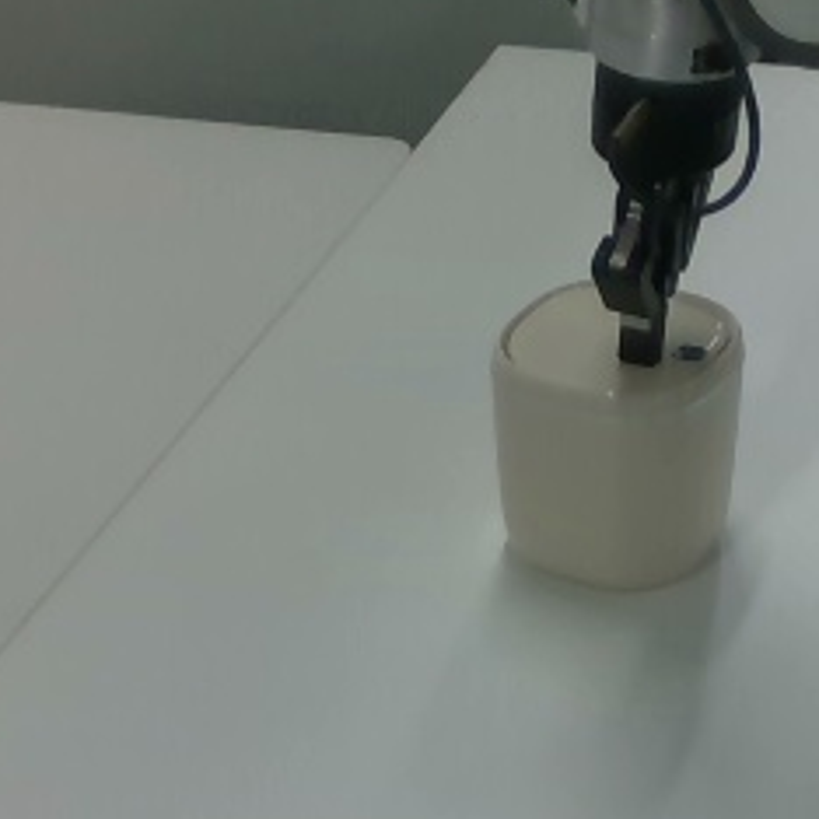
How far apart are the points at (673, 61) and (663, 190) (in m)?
0.08
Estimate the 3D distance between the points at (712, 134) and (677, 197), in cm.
5.7
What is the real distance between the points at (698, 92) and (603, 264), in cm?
9.6
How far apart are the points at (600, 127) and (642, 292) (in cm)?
8.6
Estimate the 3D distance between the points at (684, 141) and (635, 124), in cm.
2.6
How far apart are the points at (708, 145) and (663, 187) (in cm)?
3.3
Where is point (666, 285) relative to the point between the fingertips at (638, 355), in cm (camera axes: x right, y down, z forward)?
1.0, -3.2, -4.1
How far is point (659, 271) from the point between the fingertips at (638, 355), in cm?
6.8
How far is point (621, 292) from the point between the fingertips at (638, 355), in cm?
8.3
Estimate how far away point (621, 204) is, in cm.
108.5
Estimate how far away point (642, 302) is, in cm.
111.0
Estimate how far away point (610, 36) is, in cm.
103.3
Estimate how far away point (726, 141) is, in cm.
107.1
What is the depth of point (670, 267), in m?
1.12
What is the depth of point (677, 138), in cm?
105.7
